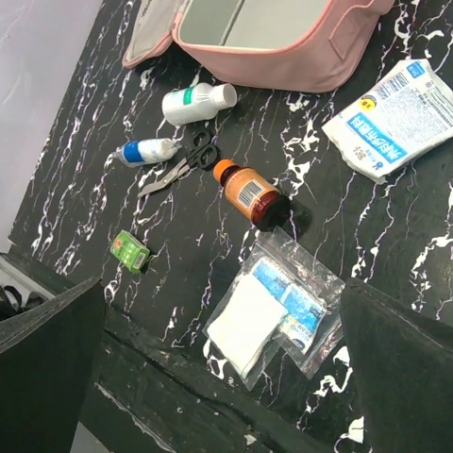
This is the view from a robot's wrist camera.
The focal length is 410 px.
So which is further, the small green packet seen at (127,249) or the orange-capped bottle seen at (255,197)?
the small green packet
Would a 0.07m slot accommodate the orange-capped bottle seen at (255,197) widthwise? Write 1 for yes and 0 for no.
1
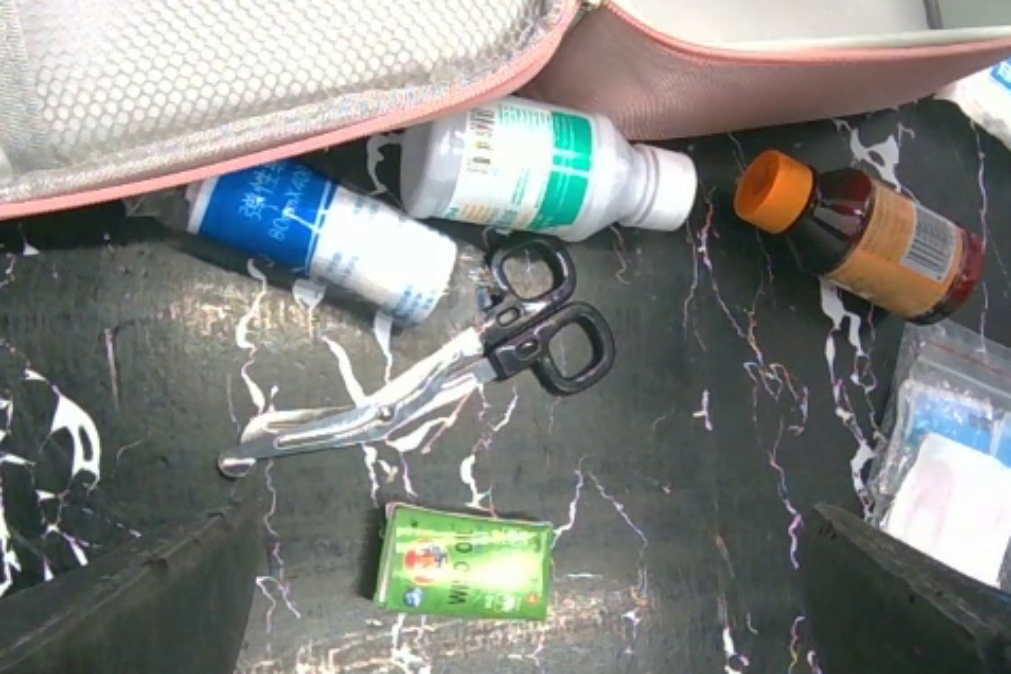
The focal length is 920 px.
So which is further, the amber bottle seen at (870,240) or the white bottle seen at (526,166)?
the amber bottle
Would a 0.062m slot accommodate the white bottle seen at (526,166) widthwise? Write 1 for yes and 0 for no.
1
